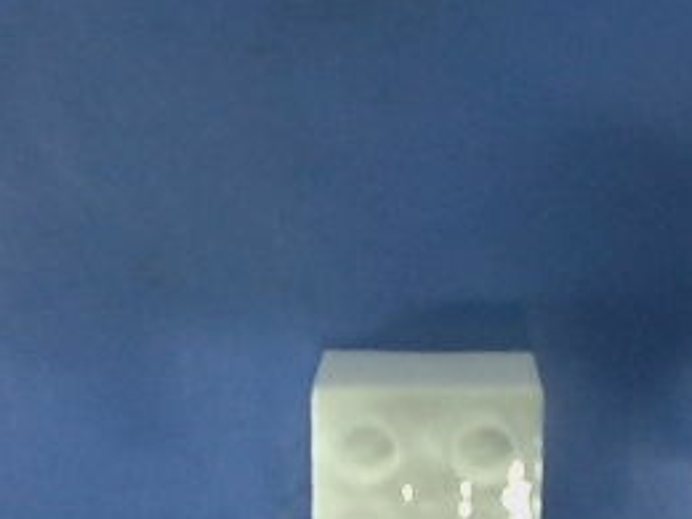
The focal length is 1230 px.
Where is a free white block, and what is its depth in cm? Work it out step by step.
Pixel: (429, 440)
Edges: (312, 477), (541, 477)
Apparent size = 541 - 312 = 229 px
Physical size ~ 3.3 cm
Depth = focal length * physical size / apparent size = 1230 * 3.3 / 229 = 17.7 cm
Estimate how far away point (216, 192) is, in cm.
19.2
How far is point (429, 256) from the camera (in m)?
0.19
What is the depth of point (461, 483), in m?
0.18
